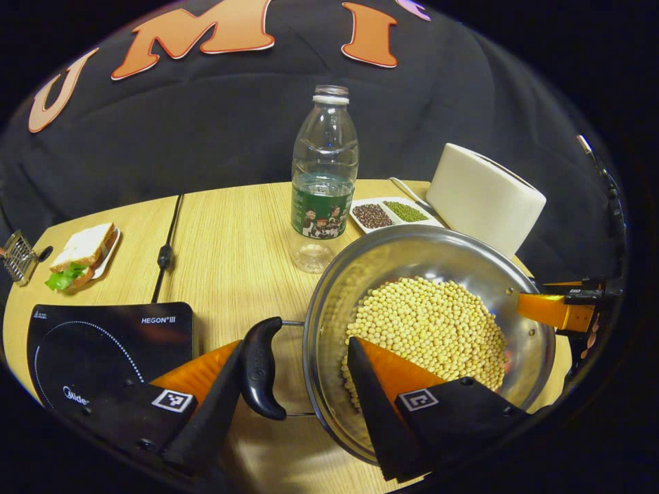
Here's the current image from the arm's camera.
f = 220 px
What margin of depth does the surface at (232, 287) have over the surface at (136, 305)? about 9.6cm
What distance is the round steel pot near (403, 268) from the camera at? about 24.6cm
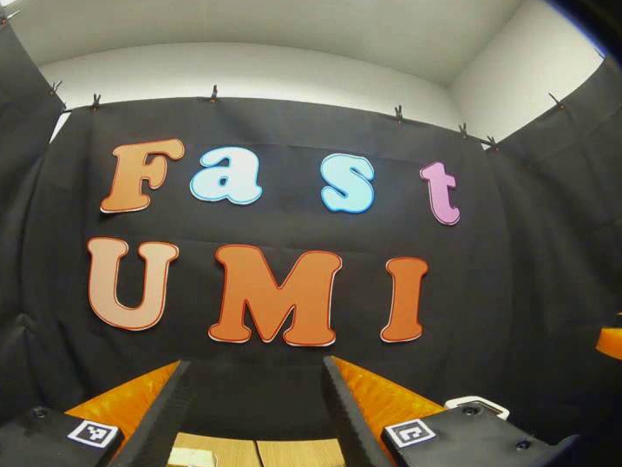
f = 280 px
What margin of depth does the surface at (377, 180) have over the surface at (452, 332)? about 22.5cm
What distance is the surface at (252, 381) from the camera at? about 65.2cm
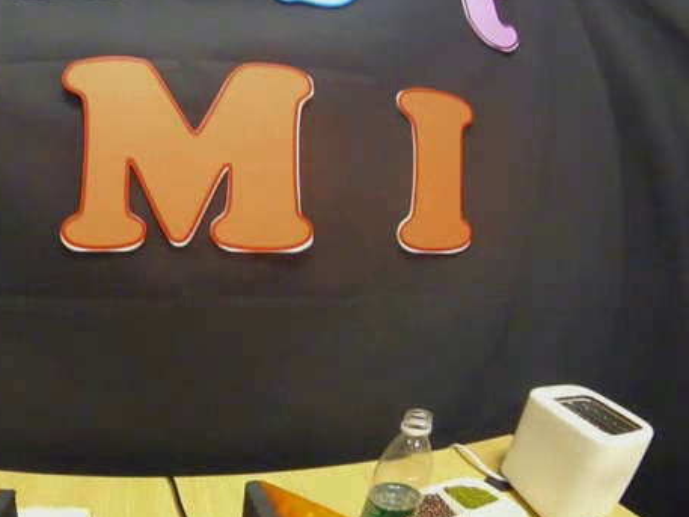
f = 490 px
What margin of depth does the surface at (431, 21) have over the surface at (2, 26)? about 28.4cm
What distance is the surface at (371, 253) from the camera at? about 71.8cm
